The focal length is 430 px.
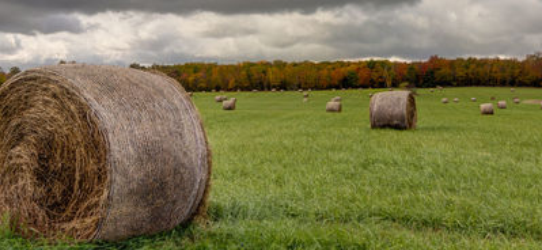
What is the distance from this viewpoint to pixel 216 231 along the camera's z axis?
15.7 ft

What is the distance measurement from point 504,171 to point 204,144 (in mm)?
5757

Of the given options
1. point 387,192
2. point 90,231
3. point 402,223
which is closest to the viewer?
point 90,231

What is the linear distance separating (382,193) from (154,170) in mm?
3399

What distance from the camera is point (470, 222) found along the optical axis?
5.18 metres

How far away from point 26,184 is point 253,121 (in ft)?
53.0

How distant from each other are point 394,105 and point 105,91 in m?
12.9

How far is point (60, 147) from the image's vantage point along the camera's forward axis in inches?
188

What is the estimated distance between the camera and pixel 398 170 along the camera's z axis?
7903 mm

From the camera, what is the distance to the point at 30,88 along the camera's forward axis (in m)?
4.98

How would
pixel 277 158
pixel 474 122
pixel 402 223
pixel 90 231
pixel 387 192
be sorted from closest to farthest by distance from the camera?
pixel 90 231 → pixel 402 223 → pixel 387 192 → pixel 277 158 → pixel 474 122

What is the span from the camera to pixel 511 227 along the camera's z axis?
16.6 feet

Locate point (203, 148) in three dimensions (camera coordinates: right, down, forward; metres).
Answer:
(-0.83, 0.29, 5.18)

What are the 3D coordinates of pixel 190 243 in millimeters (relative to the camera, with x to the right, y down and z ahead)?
(-834, 1229, 4451)

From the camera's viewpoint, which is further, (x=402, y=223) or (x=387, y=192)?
(x=387, y=192)

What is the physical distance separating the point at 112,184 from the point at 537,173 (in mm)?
7114

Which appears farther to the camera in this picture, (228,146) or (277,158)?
(228,146)

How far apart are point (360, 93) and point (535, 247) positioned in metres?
69.3

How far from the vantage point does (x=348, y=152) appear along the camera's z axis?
9982mm

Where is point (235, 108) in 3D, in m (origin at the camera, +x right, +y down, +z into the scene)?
(-3.04, -1.45, 36.42)

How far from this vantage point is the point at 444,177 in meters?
7.45

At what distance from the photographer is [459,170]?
786 cm

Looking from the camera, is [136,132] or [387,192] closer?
[136,132]
